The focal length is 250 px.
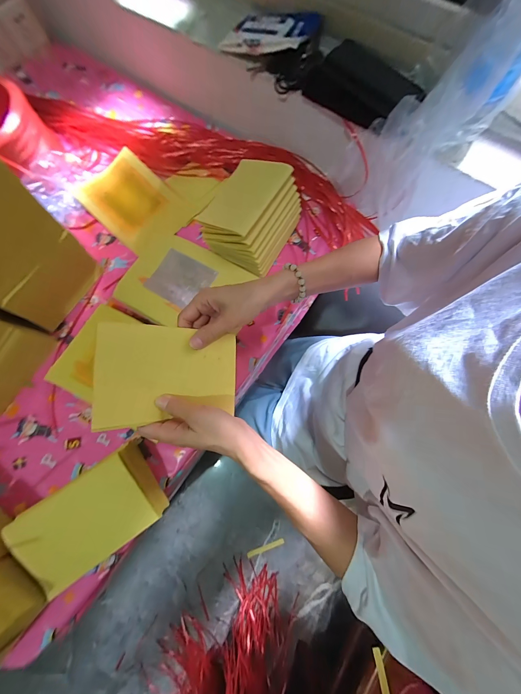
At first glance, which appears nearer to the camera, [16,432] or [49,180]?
[16,432]

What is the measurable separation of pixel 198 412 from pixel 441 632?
0.264 meters

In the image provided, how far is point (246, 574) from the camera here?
0.993 meters

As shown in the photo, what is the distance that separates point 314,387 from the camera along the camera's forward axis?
0.607 metres

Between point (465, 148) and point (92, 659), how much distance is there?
5.993ft

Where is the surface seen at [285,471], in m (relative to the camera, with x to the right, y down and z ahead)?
(0.030, 0.148, 0.298)

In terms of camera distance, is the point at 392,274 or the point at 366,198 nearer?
the point at 392,274

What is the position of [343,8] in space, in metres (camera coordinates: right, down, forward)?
(0.142, -0.581, 0.431)

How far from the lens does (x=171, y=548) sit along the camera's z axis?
1019mm

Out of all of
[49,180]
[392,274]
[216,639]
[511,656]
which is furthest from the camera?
[216,639]

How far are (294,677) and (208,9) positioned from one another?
196.0cm

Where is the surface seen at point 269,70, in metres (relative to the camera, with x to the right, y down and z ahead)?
(0.017, -0.521, 0.473)

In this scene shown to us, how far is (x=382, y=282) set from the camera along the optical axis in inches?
15.06

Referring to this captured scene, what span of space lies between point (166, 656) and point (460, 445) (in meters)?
1.364

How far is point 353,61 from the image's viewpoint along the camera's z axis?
43.2 centimetres

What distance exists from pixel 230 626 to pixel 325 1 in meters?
1.711

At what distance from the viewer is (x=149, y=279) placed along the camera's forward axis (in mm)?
455

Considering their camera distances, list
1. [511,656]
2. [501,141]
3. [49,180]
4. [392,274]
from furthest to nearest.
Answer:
[49,180], [501,141], [392,274], [511,656]

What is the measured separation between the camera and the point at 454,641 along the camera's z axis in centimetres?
18.1

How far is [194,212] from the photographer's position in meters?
0.553

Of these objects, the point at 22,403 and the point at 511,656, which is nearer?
the point at 511,656

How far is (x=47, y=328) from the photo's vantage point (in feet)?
1.630

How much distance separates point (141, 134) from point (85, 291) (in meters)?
0.400
